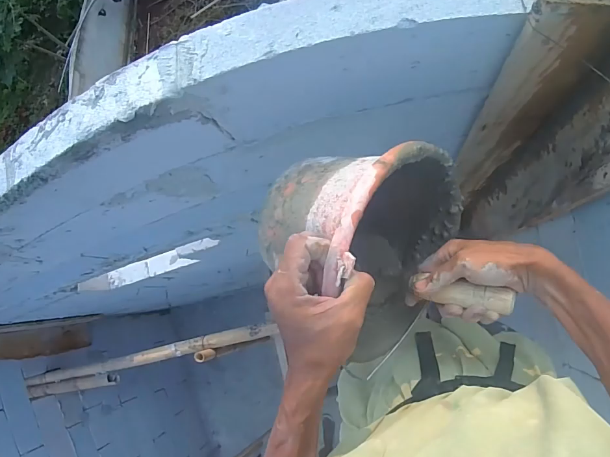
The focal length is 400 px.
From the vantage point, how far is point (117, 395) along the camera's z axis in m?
2.414

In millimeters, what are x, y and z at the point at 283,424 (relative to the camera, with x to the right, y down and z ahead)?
(-28, 181, 345)

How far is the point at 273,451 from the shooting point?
0.349m

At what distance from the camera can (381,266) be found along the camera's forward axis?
0.494 metres

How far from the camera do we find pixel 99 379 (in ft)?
5.773

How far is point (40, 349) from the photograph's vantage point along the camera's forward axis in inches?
74.91

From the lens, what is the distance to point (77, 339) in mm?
2273

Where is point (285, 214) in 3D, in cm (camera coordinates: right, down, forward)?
(-2.1, -1.4, 41.8)

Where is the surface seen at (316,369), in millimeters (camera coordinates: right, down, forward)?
(7, 122, 334)

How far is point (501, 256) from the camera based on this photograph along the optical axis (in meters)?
0.363

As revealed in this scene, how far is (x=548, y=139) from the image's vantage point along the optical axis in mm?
630

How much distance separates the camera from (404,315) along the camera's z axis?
486 mm
